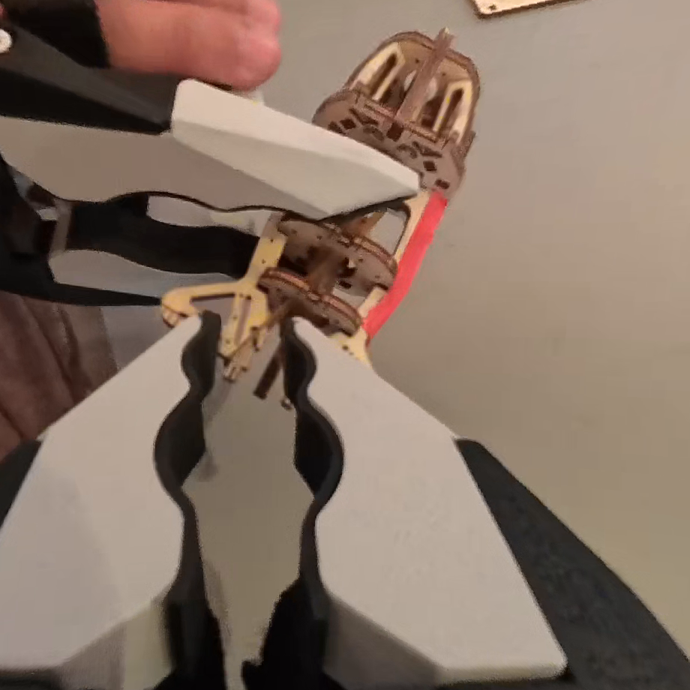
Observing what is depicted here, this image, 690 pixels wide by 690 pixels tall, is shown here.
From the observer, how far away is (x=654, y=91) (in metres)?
0.39

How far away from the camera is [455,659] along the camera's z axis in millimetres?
64

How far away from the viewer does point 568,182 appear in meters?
0.35

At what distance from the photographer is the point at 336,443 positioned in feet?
0.31

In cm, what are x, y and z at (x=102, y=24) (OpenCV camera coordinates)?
(-5.6, -7.2, 13.5)

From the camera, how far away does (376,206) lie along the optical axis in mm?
159

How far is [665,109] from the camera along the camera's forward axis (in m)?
0.38

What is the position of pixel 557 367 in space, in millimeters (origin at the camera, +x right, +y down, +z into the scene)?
(97, 13, 307)

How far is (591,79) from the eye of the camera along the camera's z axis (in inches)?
15.13

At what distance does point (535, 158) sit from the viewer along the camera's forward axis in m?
0.36

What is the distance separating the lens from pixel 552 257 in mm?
333

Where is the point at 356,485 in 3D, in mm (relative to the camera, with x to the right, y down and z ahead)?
(1, 21, 87)
